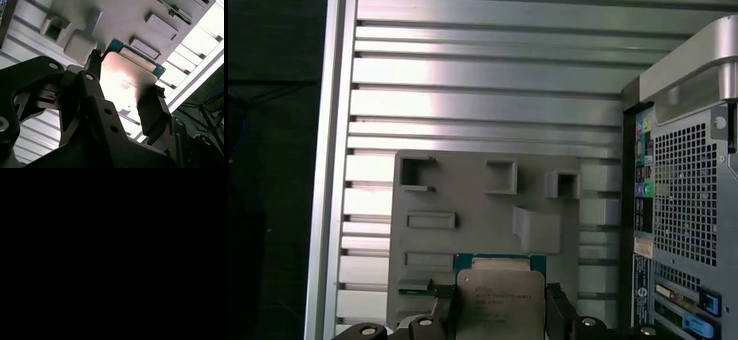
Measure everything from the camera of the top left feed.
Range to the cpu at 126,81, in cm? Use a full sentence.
The range from the camera to the cpu at 126,81 is 14.6 cm.
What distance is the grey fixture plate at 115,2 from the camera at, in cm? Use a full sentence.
The grey fixture plate at 115,2 lies at roughly 32.4 cm from the camera.
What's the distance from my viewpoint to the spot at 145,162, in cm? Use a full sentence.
From where the picture was taken, the spot at 145,162 is about 7.8 cm away.
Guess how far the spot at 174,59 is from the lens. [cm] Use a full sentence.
The spot at 174,59 has a depth from the camera of 38.1 cm.
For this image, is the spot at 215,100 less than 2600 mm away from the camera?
Yes
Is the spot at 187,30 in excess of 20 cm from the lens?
Yes
